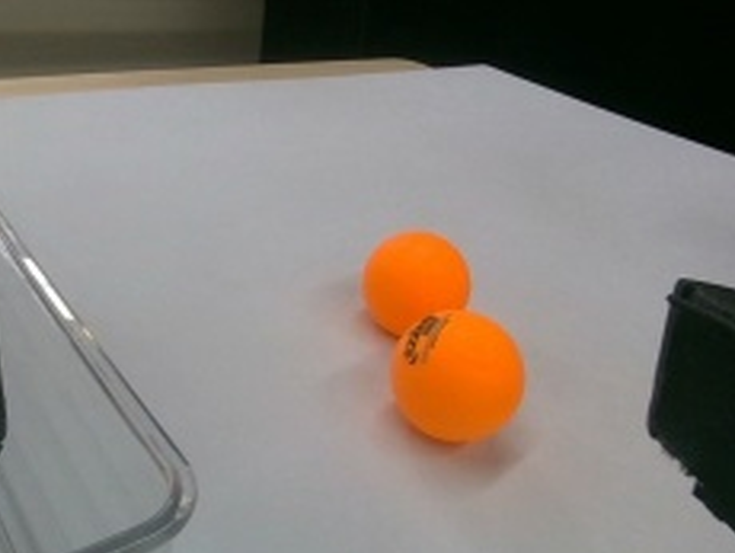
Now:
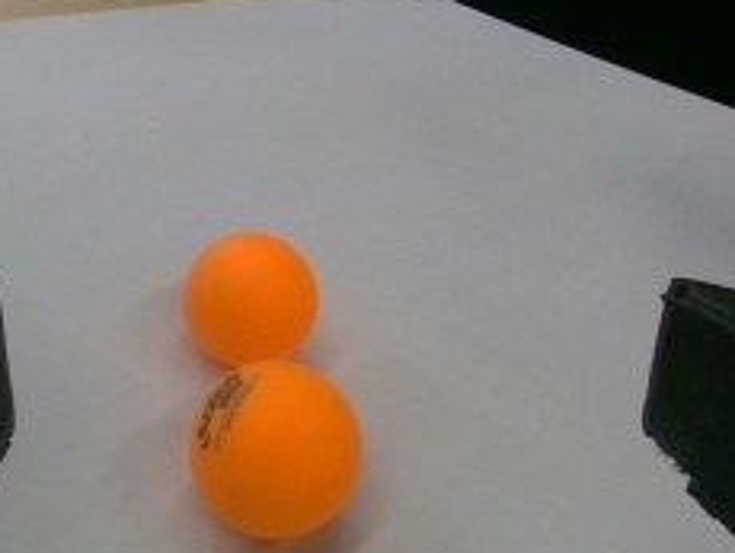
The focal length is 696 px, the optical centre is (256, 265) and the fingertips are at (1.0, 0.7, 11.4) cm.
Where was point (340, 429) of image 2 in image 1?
[510, 361]
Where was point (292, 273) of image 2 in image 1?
[453, 260]
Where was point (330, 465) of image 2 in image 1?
[504, 385]
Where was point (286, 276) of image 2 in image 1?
[449, 262]
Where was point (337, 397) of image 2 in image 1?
[507, 338]
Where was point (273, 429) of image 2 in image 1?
[465, 350]
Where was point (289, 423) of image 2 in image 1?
[476, 347]
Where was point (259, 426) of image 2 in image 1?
[455, 345]
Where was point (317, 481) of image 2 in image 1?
[494, 395]
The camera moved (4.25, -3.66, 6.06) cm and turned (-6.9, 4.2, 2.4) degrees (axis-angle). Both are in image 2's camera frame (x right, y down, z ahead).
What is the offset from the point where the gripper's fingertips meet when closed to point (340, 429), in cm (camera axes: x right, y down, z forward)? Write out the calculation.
Same point in image 1: (510, 361)
Lens distortion: small
Corrected for the turn = (510, 361) rotated by (6.9, -4.2, -2.4) degrees = (454, 266)
Parallax in y = 266 - 429 = -163 px
Pixels from centre = 266 - 265 = 1 px
Depth = (focal length * move down - pixels from centre * move ahead) / parallax = (696 * (-3.66) - 1 * 6.06) / (-163) = (-2547.36 - 6.06) / (-163) = -2553.42 / (-163) = 15.7 cm
Right of the camera = (x - centre x) * depth / focal length = (340 - 256) * 15.7 / 696 = 1.9 cm
Down from the camera = (y - centre y) * depth / focal length = (429 - 265) * 15.7 / 696 = 3.7 cm
From the fingertips = (right, down, depth) - fingertips = (1.9, 3.7, 15.7) - (1.0, 0.7, 11.4) = (0.9, 3.0, 4.3) cm
Would closing now pinch that exact spot? no
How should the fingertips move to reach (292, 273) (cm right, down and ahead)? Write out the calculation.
Same point in image 1: (453, 260)
Lens distortion: small
Corrected for the turn = (453, 260) rotated by (6.9, -4.2, -2.4) degrees = (398, 169)
Parallax in x = 398 - 292 = 106 px
Pixels from centre = 398 - 256 = 142 px
Depth = (focal length * move right - pixels from centre * move ahead) / parallax = (696 * 4.25 - 142 * 6.06) / 106 = (2958 - 860.52) / 106 = 2097.48 / 106 = 19.8 cm
Right of the camera = (x - centre x) * depth / focal length = (292 - 256) * 19.8 / 696 = 1.0 cm
Down from the camera = (y - centre y) * depth / focal length = (273 - 265) * 19.8 / 696 = 0.2 cm
From the fingertips = (right, down, depth) - fingertips = (1.0, 0.2, 19.8) - (1.0, 0.7, 11.4) = (0.0, -0.5, 8.4) cm
Would closing now pinch that exact spot? no
